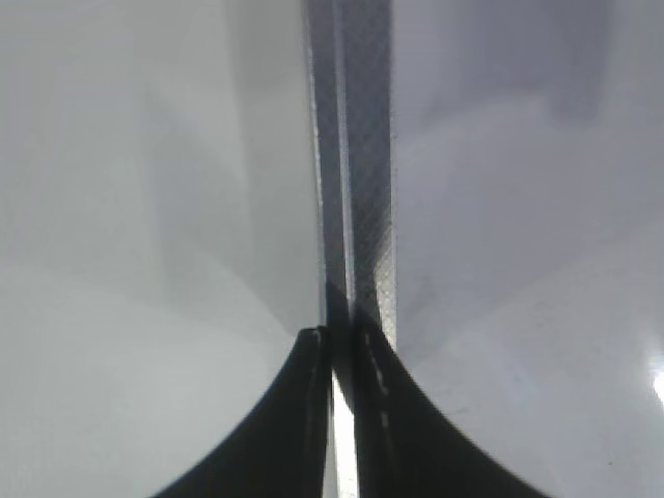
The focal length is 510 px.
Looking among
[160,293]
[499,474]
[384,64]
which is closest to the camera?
[499,474]

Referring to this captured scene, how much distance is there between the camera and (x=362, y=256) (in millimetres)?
113

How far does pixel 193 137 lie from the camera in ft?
0.363

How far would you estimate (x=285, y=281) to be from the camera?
0.398ft

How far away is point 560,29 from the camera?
0.104 meters

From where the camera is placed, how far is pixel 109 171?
112 millimetres

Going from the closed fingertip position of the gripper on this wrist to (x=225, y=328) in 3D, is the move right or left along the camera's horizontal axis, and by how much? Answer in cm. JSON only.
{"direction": "left", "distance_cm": 2.9}

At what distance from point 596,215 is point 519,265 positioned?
0.019m

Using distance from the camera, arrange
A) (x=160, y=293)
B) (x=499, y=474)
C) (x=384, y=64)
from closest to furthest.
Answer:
(x=499, y=474), (x=384, y=64), (x=160, y=293)

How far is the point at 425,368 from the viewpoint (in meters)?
0.124

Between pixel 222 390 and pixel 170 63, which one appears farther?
pixel 222 390

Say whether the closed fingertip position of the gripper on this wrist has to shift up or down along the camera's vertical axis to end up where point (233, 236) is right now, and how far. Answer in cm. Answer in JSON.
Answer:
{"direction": "up", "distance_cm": 3.4}

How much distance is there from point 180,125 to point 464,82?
6.1 centimetres

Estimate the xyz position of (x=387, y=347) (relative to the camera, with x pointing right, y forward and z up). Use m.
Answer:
(0.011, 0.106, -0.024)

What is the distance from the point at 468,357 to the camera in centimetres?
12.4

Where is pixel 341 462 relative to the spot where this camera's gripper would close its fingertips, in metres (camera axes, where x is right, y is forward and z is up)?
(0.000, 0.020, -0.027)

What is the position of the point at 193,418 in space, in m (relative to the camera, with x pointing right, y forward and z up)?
(-0.036, 0.135, -0.049)

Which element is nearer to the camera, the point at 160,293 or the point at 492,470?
the point at 492,470

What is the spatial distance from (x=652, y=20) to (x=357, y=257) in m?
0.077

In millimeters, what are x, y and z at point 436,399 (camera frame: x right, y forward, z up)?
(26, 128, -42)

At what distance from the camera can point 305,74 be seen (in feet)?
0.337

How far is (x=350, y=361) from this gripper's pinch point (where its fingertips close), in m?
0.005

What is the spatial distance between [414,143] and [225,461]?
6.9 cm

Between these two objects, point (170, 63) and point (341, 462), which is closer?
point (170, 63)

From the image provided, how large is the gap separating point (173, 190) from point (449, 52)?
2.61 inches

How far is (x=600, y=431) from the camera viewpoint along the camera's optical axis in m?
0.133

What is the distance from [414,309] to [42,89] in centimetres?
9.3
